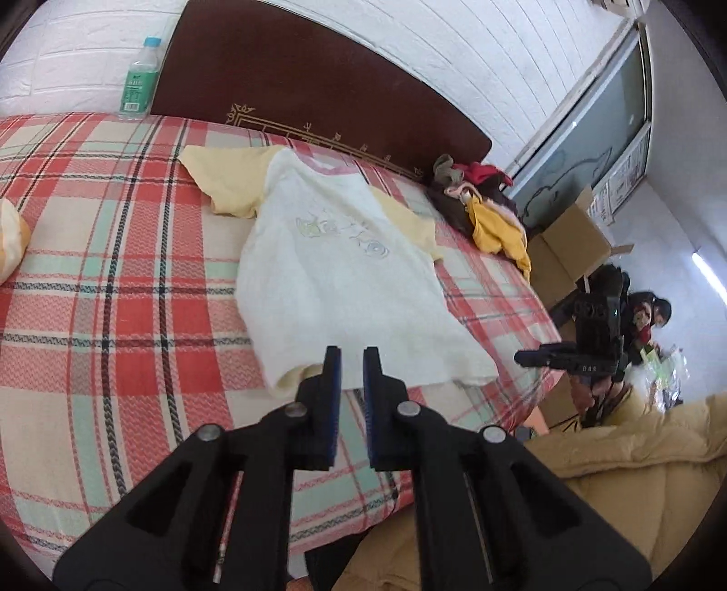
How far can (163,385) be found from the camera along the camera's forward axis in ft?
0.511

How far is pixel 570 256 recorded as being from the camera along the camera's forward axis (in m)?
1.120

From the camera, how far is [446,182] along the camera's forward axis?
0.624 metres

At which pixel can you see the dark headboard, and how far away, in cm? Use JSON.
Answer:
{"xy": [295, 77], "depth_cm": 41.1}

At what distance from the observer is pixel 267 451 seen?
0.063 metres

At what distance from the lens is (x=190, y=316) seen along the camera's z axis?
202 mm

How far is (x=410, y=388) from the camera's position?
0.277 meters

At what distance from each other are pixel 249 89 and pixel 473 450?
57.5cm

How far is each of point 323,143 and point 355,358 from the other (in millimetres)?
486

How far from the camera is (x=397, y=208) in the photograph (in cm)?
49.3

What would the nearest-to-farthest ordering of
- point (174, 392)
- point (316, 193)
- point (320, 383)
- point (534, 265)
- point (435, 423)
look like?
point (435, 423) < point (320, 383) < point (174, 392) < point (316, 193) < point (534, 265)

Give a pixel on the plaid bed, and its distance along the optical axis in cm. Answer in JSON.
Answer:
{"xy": [113, 272], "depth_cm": 17.8}

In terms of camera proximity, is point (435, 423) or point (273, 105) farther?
point (273, 105)

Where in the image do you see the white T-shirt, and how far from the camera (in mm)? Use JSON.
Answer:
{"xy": [350, 267], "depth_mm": 337}

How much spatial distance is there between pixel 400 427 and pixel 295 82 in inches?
22.14

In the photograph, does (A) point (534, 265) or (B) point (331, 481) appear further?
(A) point (534, 265)

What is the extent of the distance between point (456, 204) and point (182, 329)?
0.612 m

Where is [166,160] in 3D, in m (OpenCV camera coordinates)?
(-0.247, -0.167, 0.283)

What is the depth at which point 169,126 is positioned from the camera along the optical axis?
33.0 centimetres

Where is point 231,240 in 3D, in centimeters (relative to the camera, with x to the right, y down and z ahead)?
(-12.8, -4.9, 27.3)

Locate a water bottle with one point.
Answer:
(139,77)
